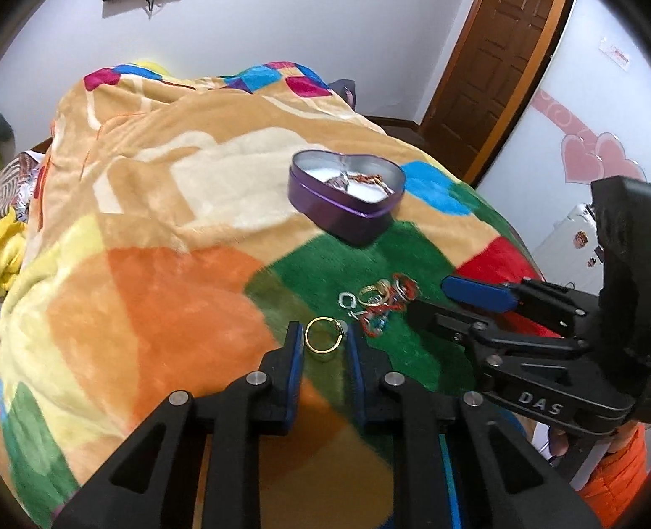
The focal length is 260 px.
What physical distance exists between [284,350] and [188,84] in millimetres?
735

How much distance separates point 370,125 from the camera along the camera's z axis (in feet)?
1.84

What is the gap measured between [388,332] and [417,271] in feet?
0.19

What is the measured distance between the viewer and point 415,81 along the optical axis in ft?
5.24

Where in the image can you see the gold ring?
[322, 335]

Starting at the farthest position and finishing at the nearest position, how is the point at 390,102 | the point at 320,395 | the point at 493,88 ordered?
the point at 390,102, the point at 493,88, the point at 320,395

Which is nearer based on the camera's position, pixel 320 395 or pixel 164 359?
pixel 164 359

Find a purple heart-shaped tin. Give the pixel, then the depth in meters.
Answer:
(345, 196), 0.169 meters

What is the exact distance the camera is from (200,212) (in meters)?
0.18

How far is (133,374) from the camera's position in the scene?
0.251 feet

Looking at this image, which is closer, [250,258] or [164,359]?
[164,359]

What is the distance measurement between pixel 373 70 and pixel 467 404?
195.5 cm

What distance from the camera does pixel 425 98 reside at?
5.739ft

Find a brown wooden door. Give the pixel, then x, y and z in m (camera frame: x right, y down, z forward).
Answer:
(489, 73), at (1.152, -1.344, 1.155)

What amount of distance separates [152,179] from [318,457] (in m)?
0.24

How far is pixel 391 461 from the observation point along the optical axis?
0.305ft

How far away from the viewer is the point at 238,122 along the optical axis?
0.26 meters

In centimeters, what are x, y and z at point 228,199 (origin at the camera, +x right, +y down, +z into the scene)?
(-8.0, -5.4, 19.8)

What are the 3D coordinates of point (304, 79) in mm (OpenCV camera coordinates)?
(-59, -526, 598)

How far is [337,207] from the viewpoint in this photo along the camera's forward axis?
0.17m

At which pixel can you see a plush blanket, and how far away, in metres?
(167, 228), 0.151 metres
